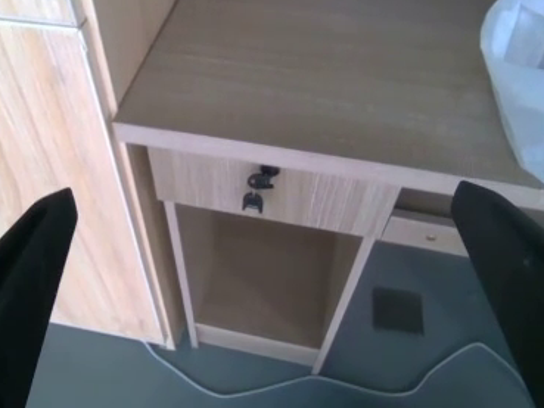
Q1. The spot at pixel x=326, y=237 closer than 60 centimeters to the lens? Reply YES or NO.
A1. NO

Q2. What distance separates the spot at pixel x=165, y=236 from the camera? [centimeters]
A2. 79.4 centimeters.

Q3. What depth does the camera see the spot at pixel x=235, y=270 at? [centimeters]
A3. It's roughly 108.5 centimeters from the lens.

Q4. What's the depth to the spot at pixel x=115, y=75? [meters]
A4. About 0.514 meters from the camera.

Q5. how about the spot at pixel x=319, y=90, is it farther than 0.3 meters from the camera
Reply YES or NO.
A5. YES

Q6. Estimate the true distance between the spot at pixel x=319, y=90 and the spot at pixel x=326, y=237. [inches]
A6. About 24.5 inches apart.

